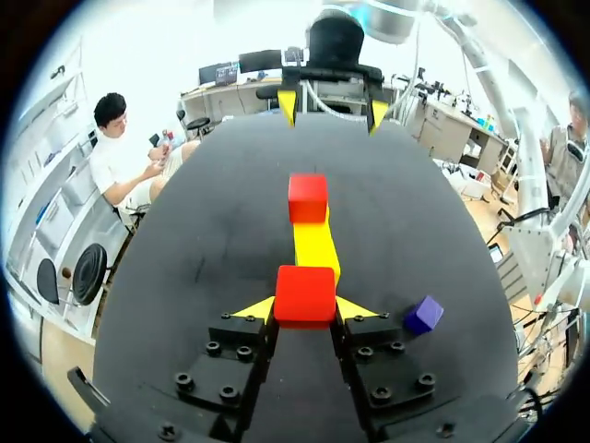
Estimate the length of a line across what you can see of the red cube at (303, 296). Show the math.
Physical size ≈ 3.1 cm
Edge pixels: (275, 295), (335, 299)
Size in pixels = √((335 − 275)² + (299 − 295)²) = 60 px
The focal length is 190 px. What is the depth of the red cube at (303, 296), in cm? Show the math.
Depth = focal length × physical size ÷ size in pixels = 190 × 3.1 ÷ 60 = 9.8 cm
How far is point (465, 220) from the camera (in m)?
0.295
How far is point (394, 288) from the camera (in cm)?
21.7
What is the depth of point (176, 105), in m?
1.828
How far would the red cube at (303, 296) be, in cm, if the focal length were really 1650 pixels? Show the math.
Depth = focal length × physical size ÷ size in pixels = 1650 × 3.1 ÷ 60 = 85.2 cm
